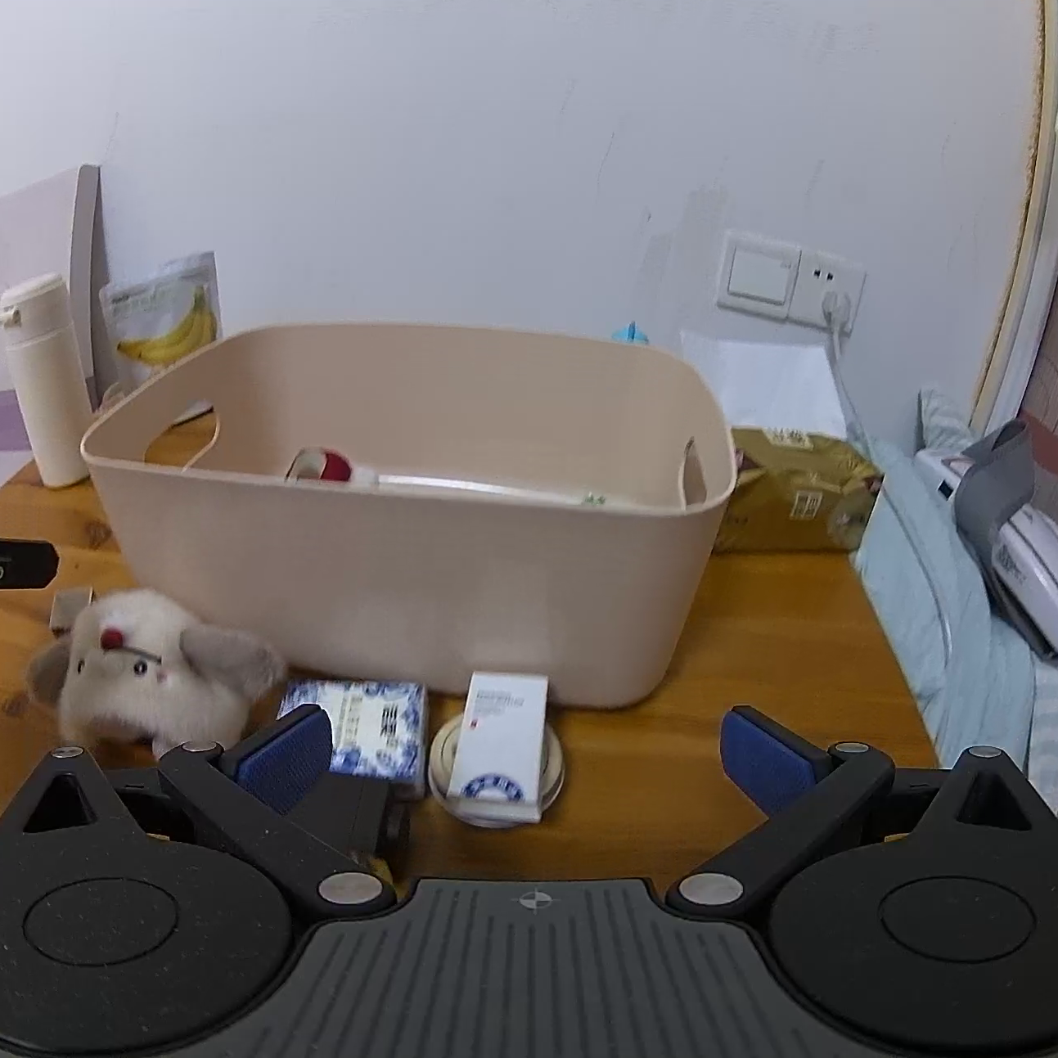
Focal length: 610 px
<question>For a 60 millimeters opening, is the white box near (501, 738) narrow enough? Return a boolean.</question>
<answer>True</answer>
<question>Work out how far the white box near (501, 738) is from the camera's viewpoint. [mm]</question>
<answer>221</answer>
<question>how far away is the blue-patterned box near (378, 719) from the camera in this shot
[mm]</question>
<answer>239</answer>
